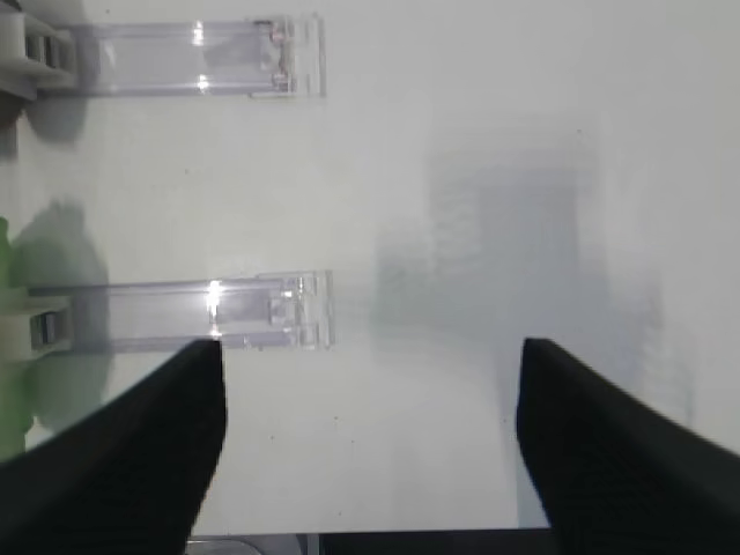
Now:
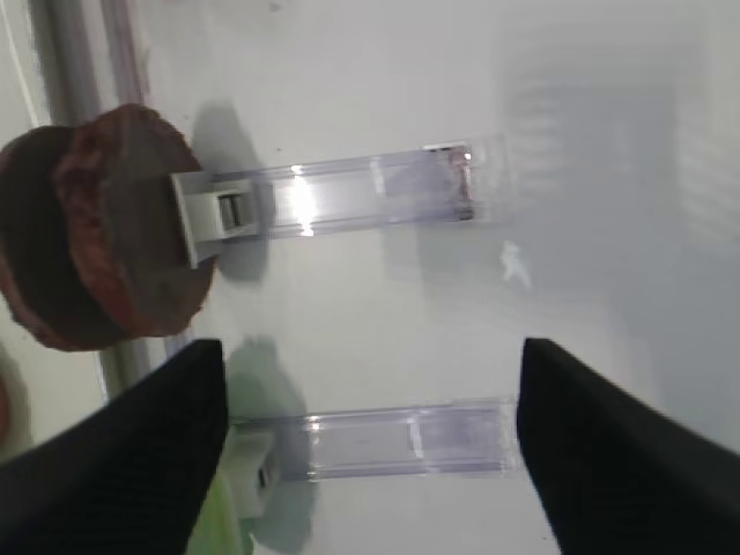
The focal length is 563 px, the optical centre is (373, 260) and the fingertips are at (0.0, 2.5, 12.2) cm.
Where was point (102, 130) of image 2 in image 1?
out of view
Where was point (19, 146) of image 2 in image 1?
out of view
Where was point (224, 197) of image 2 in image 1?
[38, 33]
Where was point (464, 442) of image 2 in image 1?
[266, 315]
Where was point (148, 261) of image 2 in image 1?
out of view
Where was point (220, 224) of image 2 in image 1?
[22, 46]
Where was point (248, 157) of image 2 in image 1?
[75, 15]
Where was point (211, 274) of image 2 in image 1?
[16, 116]
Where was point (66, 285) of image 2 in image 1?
out of view
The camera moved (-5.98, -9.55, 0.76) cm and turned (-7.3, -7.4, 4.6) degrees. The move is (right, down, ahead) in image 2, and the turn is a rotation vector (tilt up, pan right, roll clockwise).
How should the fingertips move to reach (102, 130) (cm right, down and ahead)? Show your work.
Same point in image 1: out of view, so can't triangulate
Depth by eye ≈ 19.6 cm
Right of the camera = (x - centre x) * depth / focal length = (102 - 373) * 19.6 / 563 = -9.4 cm
Down from the camera = (y - centre y) * depth / focal length = (130 - 260) * 19.6 / 563 = -4.5 cm
From the fingertips = (right, down, depth) - fingertips = (-9.4, -4.5, 19.6) - (0.0, 2.5, 12.2) = (-9.4, -7.0, 7.4) cm
Would the fingertips close on that exact spot? no
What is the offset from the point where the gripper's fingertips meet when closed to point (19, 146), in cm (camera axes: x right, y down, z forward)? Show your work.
Same point in image 1: out of view, so can't triangulate
Depth by eye ≈ 19.8 cm
Right of the camera ≈ -12.3 cm
Down from the camera ≈ -4.0 cm
From the fingertips = (right, down, depth) - fingertips = (-12.3, -4.0, 19.8) - (0.0, 2.5, 12.2) = (-12.3, -6.5, 7.6) cm
Would the fingertips close on that exact spot? no
